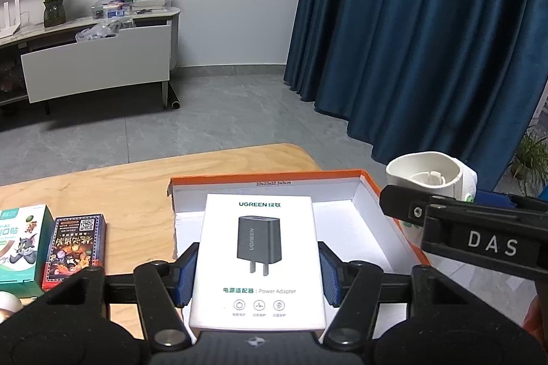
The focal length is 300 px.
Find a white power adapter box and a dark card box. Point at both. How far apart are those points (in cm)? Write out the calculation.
White power adapter box: at (258, 271), depth: about 12.2 cm
Dark card box: at (77, 242), depth: about 24.5 cm
Gap across the image: about 17.5 cm
Depth gap = 24.5 - 12.2 = 12.3 cm
Straight-line distance = sqrt(gap across the image^2 + depth gap^2) = sqrt(17.5^2 + 12.3^2) = 21.4 cm
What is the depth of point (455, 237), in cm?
9.7
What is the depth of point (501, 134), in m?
0.656
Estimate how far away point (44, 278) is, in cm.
20.7
